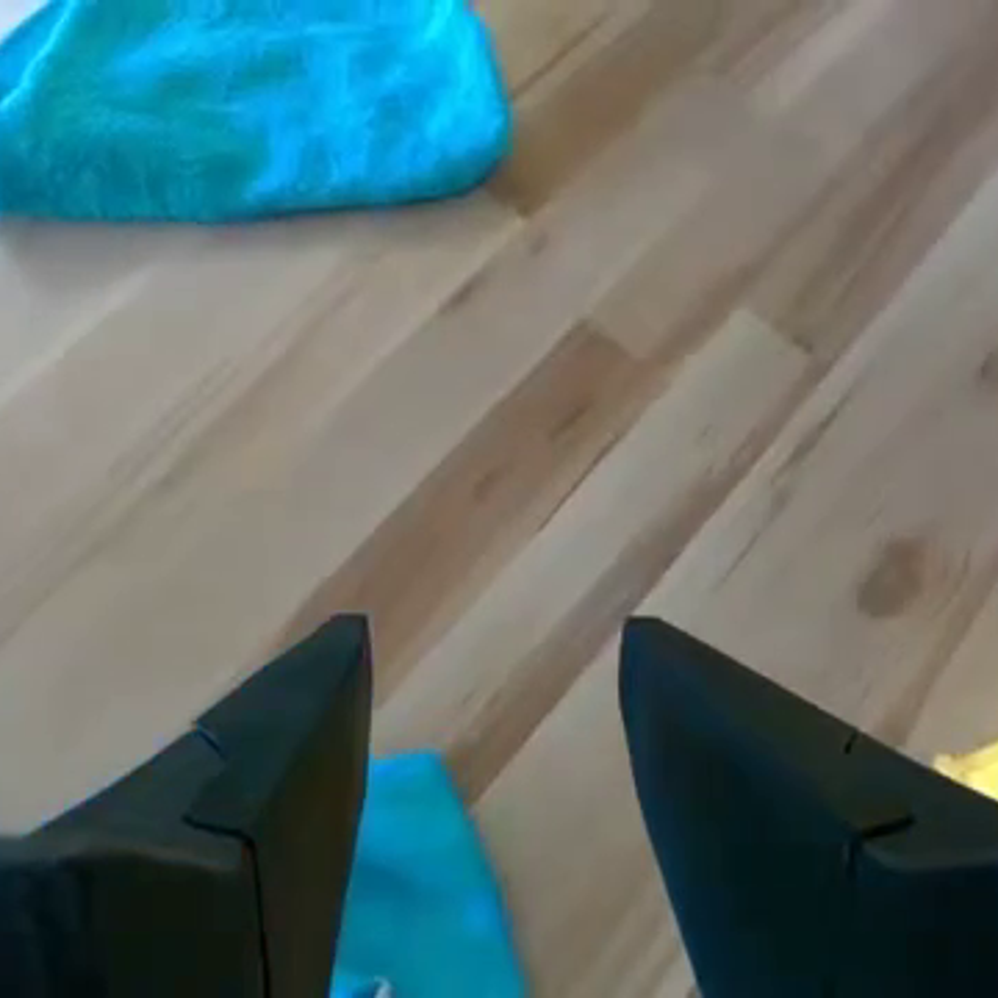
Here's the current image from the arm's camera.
> If the teal microfiber towel at (x=151, y=109) were nudged away from the picture's centre line, which way would it travel, right or left?
Options: left | right
left
> Which side edge of the image, left or right, would the teal microfiber towel at (x=151, y=109) reach if pushed sideways along the longest route out?
Options: right | left
right
